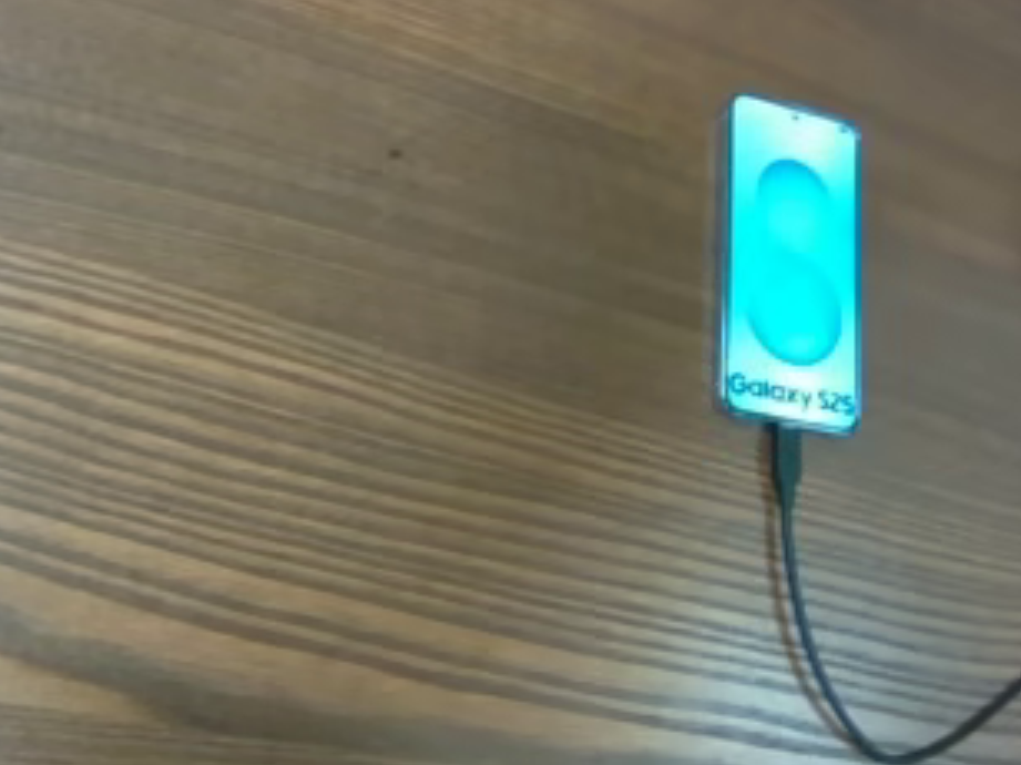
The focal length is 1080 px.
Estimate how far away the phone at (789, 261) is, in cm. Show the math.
Real size ≈ 14.3 cm
Edge pixels: (789, 108), (789, 424)
Size in the image = 424 - 108 = 316 px
Depth = focal length · real size / size in the image = 1080 · 14.3 / 316 = 48.9 cm
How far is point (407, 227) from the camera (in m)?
0.412
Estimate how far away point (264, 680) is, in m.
0.373
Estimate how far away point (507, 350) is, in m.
0.420
